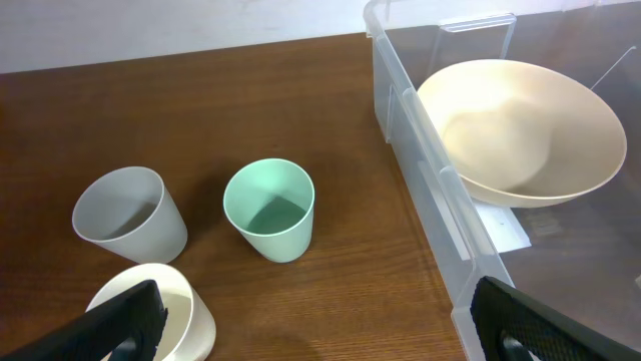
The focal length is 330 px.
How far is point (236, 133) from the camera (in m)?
0.435
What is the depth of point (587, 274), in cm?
29.7
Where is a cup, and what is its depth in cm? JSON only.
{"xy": [125, 219], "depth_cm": 32.8}
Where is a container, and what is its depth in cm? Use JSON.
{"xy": [573, 36], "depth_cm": 39.5}
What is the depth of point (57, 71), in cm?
55.2
